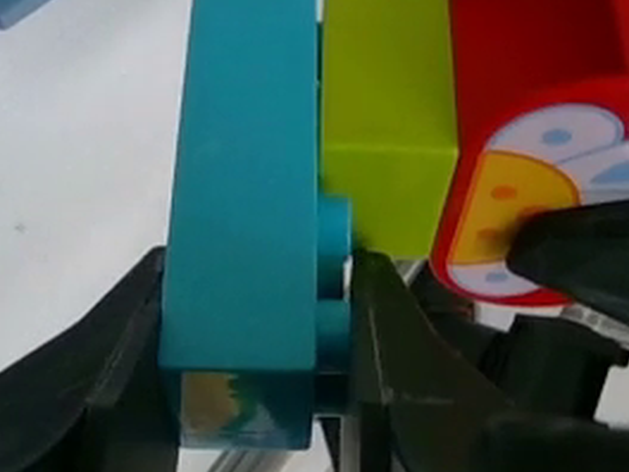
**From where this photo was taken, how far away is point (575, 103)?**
The depth is 11.8 centimetres.

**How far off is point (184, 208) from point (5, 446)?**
Roughly 5.4 centimetres.

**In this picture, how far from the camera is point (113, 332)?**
Somewhere near 10.6 centimetres.

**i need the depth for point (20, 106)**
33.2 centimetres or so.

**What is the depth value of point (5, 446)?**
I'd say 7.2 centimetres.

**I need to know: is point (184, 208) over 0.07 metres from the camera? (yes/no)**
yes

